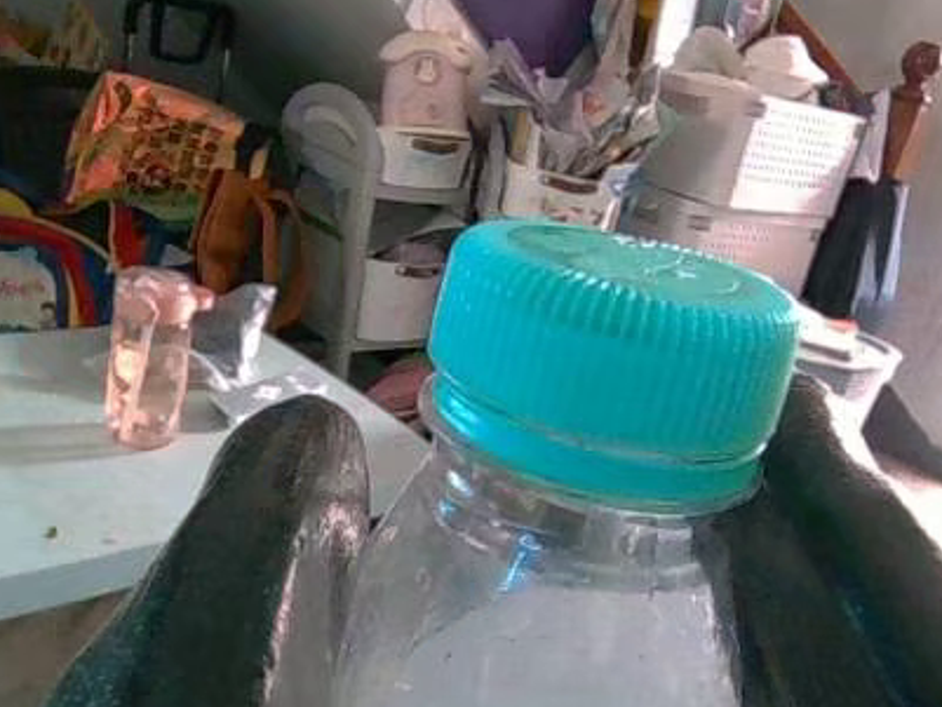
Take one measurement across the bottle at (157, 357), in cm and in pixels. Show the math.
Physical size ~ 18.7 cm
Endpoints: (149, 446), (166, 271)
Size in pixels = sqrt((166 - 149)**2 + (446 - 271)**2) = 176 px
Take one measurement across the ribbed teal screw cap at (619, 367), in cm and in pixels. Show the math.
Physical size ~ 2.9 cm
Endpoints: (432, 326), (781, 404)
Size in pixels = sqrt((781 - 432)**2 + (404 - 326)**2) = 358 px
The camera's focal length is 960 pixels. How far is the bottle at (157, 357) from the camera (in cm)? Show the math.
Depth = focal length * physical size / size in pixels = 960 * 18.7 / 176 = 102.0 cm
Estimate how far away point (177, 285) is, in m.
0.98
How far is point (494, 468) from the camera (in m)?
0.08
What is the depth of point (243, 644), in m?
0.07
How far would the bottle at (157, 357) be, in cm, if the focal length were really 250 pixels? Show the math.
Depth = focal length * physical size / size in pixels = 250 * 18.7 / 176 = 26.6 cm
